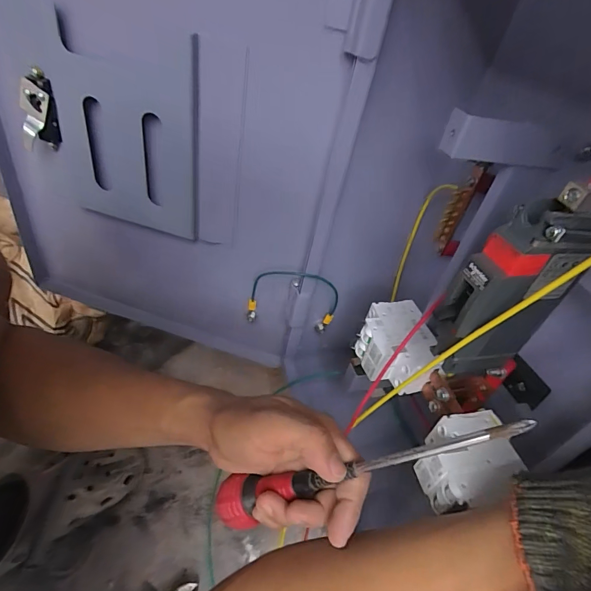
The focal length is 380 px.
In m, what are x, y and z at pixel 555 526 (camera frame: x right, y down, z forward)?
(0.124, 0.111, 0.182)

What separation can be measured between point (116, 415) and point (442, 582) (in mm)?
247

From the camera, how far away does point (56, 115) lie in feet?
1.304

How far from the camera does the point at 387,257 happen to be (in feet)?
1.795

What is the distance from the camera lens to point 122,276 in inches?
20.41

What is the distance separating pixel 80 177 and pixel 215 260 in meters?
0.175

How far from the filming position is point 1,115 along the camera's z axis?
41.6cm

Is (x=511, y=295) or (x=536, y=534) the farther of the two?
(x=511, y=295)

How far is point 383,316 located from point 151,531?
1.496 ft

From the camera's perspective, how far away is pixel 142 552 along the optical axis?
51.3 cm

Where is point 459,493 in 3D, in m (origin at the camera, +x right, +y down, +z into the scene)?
(0.108, 0.130, 0.249)

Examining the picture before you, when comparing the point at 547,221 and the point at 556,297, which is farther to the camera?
the point at 556,297

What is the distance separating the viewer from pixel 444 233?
1.189 ft

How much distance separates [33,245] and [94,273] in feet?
0.295

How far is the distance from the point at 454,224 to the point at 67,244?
18.80 inches

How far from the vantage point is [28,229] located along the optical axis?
508 millimetres

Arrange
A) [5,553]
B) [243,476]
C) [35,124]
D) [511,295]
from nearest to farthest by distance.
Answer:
[511,295] < [243,476] < [35,124] < [5,553]

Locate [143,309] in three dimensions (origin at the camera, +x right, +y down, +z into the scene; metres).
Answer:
(-0.217, 0.020, 0.545)

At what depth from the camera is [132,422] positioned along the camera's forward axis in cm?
29.8

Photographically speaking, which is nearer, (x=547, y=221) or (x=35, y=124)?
(x=547, y=221)

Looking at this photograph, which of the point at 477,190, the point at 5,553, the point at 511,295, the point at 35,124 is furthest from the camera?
the point at 5,553

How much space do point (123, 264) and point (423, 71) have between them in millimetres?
413

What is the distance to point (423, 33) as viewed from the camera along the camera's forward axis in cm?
31.3
